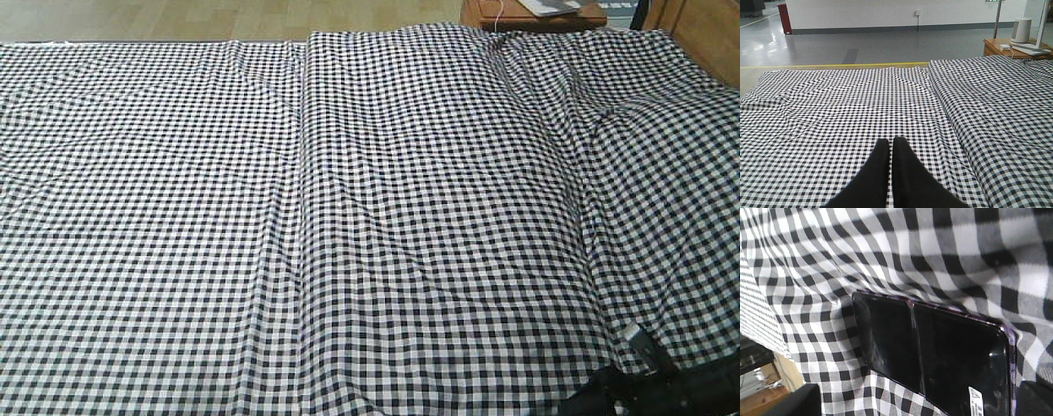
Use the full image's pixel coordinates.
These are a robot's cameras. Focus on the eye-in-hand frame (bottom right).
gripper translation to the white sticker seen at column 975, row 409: right: 28 mm; down: 25 mm; forward: 31 mm
